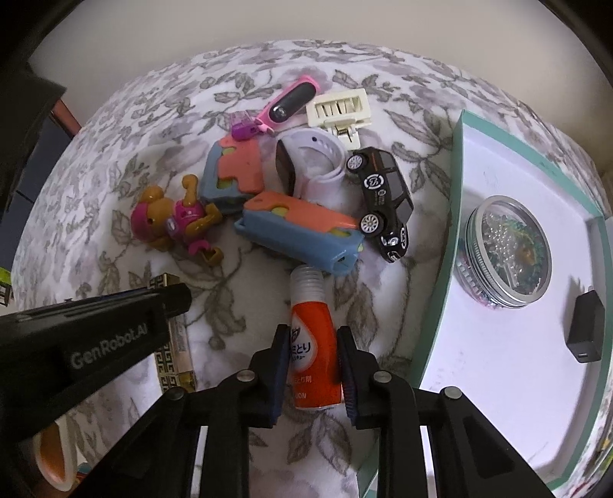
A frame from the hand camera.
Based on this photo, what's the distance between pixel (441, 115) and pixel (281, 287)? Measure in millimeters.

My estimate is 231 millimeters.

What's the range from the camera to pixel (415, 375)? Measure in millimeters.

The camera is 100 millimeters from pixel (415, 375).

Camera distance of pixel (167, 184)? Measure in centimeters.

About 18.0 centimeters.

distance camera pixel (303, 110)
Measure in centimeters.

17.9 centimeters.

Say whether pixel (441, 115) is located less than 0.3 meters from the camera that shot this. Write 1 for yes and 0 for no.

1

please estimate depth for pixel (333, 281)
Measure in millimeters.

139 millimeters from the camera.

